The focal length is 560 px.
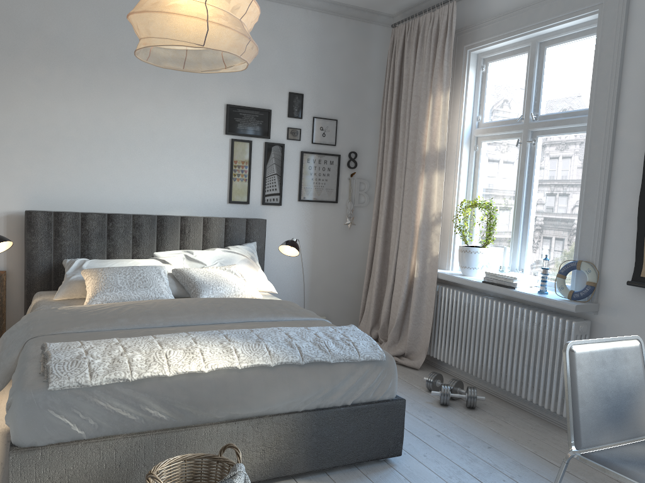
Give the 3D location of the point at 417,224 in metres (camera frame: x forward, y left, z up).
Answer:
(4.15, -0.71, 0.20)

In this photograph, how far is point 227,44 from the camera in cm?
137

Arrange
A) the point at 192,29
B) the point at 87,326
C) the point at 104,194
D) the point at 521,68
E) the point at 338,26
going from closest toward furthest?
the point at 192,29 → the point at 87,326 → the point at 521,68 → the point at 104,194 → the point at 338,26

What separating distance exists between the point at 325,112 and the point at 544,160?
188 cm

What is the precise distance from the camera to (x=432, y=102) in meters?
4.00

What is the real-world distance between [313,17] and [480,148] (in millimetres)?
1751

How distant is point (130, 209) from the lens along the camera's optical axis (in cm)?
409

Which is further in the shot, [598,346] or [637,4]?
[637,4]

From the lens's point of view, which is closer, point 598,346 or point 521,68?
point 598,346

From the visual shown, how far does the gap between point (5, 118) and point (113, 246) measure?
1.07 metres

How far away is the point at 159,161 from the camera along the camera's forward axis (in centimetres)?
414

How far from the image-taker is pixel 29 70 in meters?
3.71

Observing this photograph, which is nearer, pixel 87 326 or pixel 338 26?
pixel 87 326

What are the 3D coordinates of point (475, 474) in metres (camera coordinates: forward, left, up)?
(2.61, -0.72, -1.04)

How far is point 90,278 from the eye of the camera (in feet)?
11.0

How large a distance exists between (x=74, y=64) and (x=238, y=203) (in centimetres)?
150

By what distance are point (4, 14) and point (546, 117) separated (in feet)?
11.6

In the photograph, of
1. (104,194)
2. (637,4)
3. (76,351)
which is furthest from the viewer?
(104,194)

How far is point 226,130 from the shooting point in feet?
14.2

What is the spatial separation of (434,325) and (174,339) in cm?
231

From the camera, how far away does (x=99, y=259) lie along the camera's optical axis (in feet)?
12.7

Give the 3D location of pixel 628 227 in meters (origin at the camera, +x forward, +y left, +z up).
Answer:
(2.92, -1.60, 0.12)

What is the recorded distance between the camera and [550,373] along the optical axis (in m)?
3.19
